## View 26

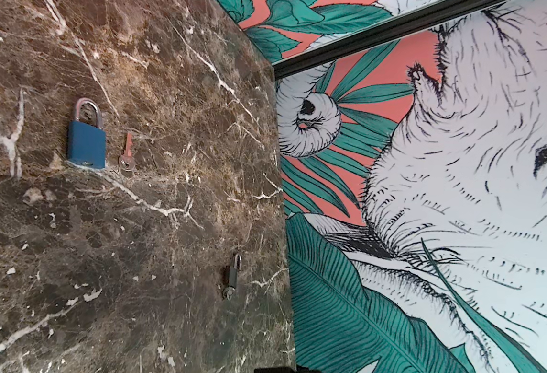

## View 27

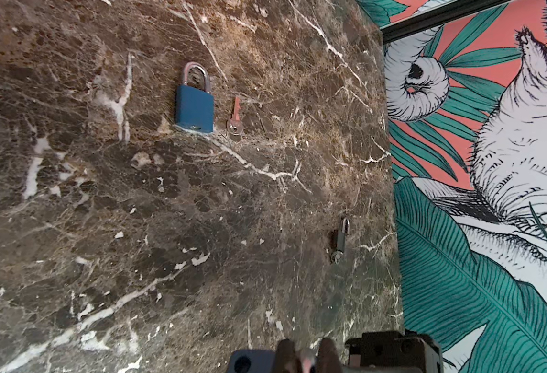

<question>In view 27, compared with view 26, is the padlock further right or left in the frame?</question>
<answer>Right</answer>
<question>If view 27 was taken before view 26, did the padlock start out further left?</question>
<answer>No</answer>
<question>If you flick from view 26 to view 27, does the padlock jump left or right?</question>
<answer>Right</answer>
